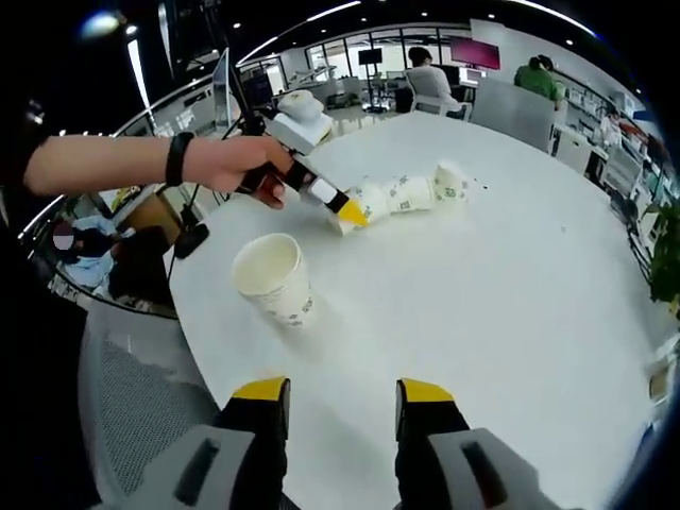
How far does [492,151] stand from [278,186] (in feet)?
2.204

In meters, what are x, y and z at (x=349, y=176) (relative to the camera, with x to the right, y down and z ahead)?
(0.018, -0.218, 0.473)

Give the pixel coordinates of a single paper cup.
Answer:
(273, 278)

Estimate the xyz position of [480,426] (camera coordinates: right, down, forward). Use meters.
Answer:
(0.141, 0.155, 0.151)

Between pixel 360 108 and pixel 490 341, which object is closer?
pixel 490 341

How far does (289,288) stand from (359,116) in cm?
446.3

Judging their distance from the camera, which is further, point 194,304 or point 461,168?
point 461,168

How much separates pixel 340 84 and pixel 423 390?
5708 mm

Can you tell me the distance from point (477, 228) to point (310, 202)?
0.268 m

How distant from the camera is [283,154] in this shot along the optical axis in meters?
0.224

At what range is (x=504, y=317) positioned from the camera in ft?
0.716

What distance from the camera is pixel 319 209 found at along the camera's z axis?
0.407 metres

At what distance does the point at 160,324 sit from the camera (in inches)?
10.82

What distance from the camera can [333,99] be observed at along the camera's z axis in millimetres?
3869

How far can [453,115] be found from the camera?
1.452 metres

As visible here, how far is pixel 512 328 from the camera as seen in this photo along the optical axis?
20.6 centimetres

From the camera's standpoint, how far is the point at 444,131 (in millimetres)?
633

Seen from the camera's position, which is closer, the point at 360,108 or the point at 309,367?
the point at 309,367
